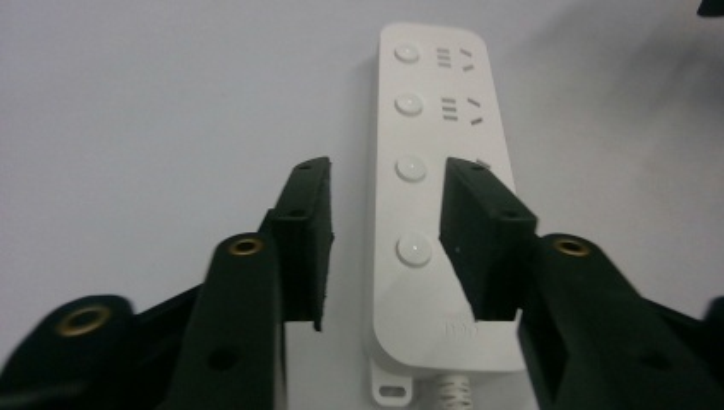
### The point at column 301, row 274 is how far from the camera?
3 inches.

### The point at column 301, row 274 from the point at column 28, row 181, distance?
8 inches.

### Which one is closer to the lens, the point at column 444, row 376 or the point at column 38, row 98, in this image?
The point at column 444, row 376.

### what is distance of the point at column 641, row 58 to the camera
11 inches.

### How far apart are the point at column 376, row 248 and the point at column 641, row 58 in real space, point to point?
11 inches.

